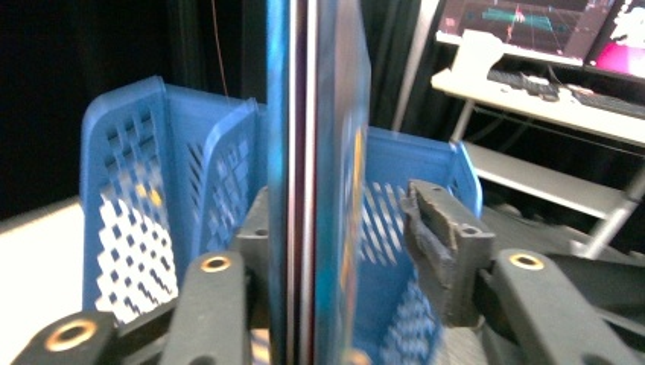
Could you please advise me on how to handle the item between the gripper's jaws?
Please hold it gently but securely, so that it is neither crushed nor dropped.

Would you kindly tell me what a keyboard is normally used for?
Typing on a computer.

What's the z-distance of the point at (120, 175) from the camera?
0.25 metres

Please tell me whether the spot at pixel (533, 76) or the spot at pixel (117, 64) is farther from the camera.
the spot at pixel (533, 76)

what's the real distance the spot at pixel (87, 87) to the point at (120, 175)
1.23 metres

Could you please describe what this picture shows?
A gripper's dark jaws are around a blurry, upright blue item in front of blue plastic baskets with lattice sides, with a desk holding screens and keyboards in the background.

